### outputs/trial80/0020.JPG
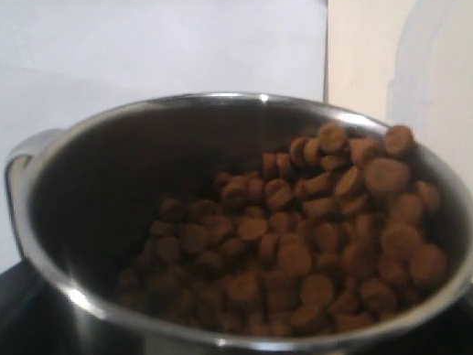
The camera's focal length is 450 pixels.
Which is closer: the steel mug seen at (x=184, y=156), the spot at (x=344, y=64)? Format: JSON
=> {"answer": "steel mug seen at (x=184, y=156)"}
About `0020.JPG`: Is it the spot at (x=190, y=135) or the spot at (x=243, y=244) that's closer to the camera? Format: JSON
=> {"answer": "spot at (x=243, y=244)"}
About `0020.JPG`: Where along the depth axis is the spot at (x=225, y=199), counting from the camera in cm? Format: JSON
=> {"answer_cm": 13.3}
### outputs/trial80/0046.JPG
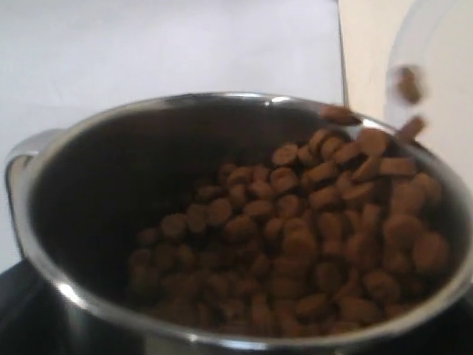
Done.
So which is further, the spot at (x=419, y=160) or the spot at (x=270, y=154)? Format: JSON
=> {"answer": "spot at (x=270, y=154)"}
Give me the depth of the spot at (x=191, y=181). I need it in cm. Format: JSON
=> {"answer_cm": 14.1}
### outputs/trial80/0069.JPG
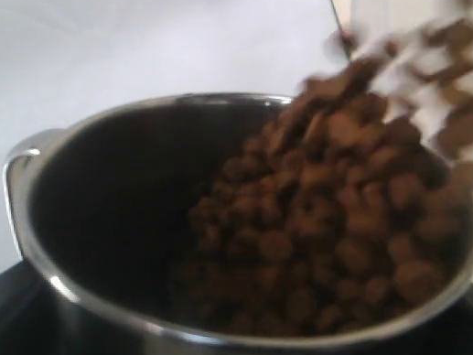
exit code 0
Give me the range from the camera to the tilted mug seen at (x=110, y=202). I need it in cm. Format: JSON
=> {"answer_cm": 12.8}
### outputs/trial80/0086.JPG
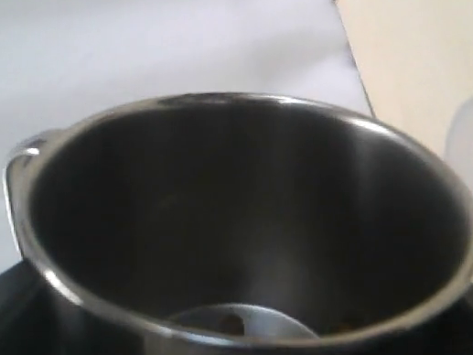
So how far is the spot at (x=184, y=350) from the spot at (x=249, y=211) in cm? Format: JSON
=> {"answer_cm": 7.6}
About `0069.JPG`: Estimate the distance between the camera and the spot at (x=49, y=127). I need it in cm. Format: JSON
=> {"answer_cm": 33.0}
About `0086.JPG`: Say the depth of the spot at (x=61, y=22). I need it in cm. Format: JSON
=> {"answer_cm": 37.6}
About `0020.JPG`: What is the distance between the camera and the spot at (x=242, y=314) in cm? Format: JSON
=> {"answer_cm": 9.9}
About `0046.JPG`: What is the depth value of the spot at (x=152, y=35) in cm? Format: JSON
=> {"answer_cm": 34.4}
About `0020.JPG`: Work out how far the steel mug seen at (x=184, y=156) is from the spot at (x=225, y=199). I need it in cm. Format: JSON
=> {"answer_cm": 1.9}
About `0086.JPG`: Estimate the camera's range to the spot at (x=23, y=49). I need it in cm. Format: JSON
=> {"answer_cm": 36.4}
